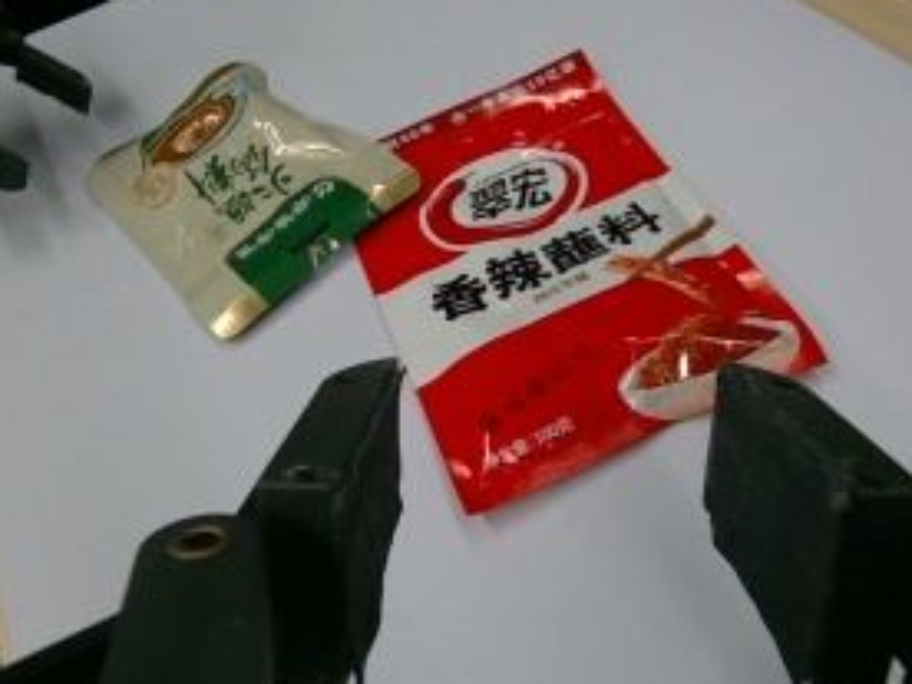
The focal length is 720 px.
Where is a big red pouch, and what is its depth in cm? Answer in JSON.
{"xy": [570, 292], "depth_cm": 31.4}
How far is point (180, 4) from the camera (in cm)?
52.1
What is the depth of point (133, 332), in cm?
35.8
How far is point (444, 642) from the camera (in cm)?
25.7
